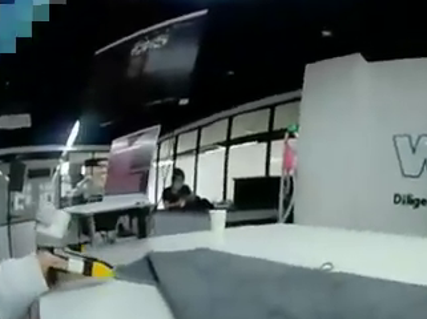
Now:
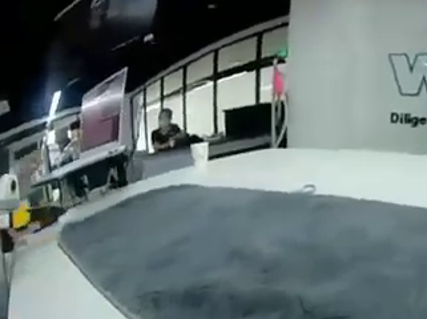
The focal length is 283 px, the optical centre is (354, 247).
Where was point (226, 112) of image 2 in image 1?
[236, 180]
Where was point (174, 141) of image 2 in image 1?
[185, 202]
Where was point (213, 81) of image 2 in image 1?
[225, 147]
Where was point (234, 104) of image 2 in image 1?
[244, 173]
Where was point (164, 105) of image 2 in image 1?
[176, 164]
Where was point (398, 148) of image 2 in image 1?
[399, 228]
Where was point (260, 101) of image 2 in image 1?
[269, 174]
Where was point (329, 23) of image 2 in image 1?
[338, 101]
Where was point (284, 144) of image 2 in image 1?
[290, 219]
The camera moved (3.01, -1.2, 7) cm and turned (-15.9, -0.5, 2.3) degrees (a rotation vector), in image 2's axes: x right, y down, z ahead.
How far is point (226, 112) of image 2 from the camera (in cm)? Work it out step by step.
In image 1: (236, 180)
Lens distortion: too large to triangulate
Estimated depth: about 376.0 cm
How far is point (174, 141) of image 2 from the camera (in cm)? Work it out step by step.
In image 1: (185, 202)
Lens distortion: too large to triangulate
Estimated depth: about 249.7 cm
